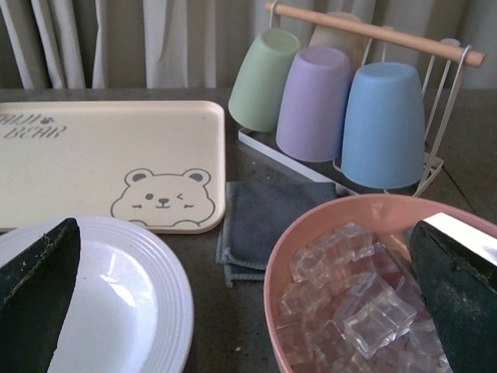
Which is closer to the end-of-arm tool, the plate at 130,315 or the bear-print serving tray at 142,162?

That would be the plate.

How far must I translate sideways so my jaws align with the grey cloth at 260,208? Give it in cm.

Roughly 4.2cm right.

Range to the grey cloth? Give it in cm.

I'd estimate 42.8cm.

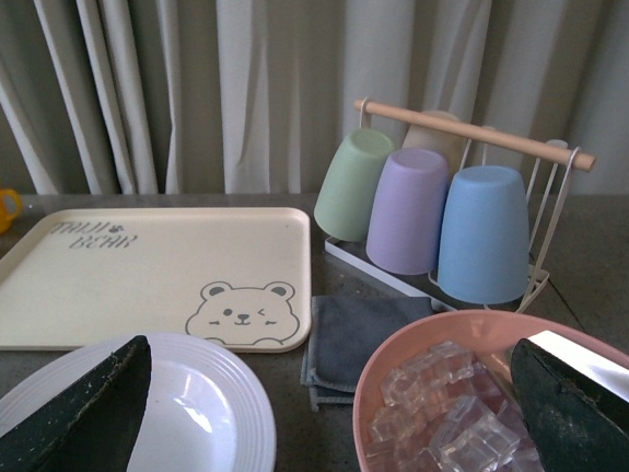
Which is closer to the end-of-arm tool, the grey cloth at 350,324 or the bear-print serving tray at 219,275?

That would be the grey cloth.

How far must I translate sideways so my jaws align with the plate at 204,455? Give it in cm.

Roughly 7.5cm left.

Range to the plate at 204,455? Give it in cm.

I'd estimate 31.7cm.

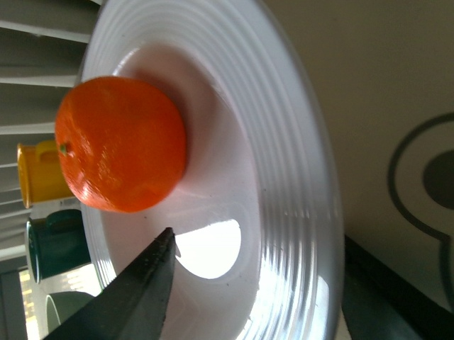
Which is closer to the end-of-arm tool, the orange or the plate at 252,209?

That would be the plate.

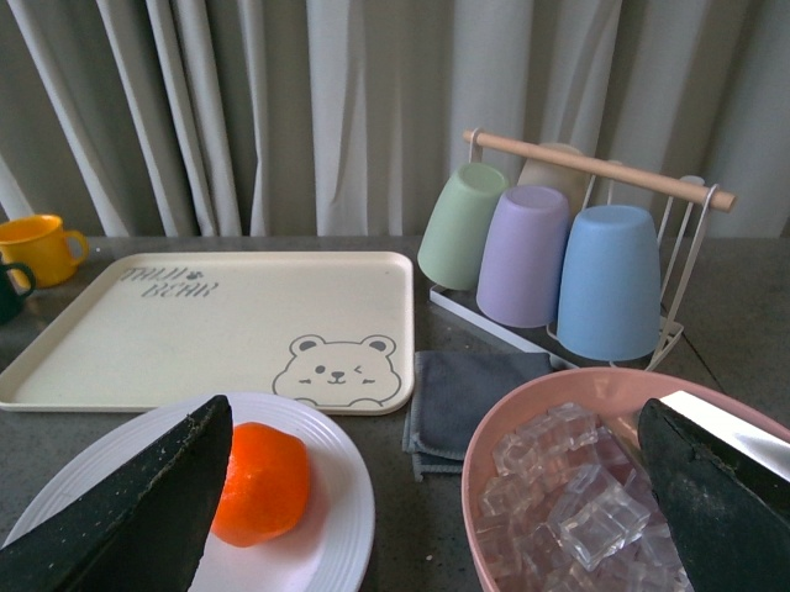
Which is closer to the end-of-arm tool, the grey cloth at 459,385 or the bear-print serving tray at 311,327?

That would be the grey cloth.

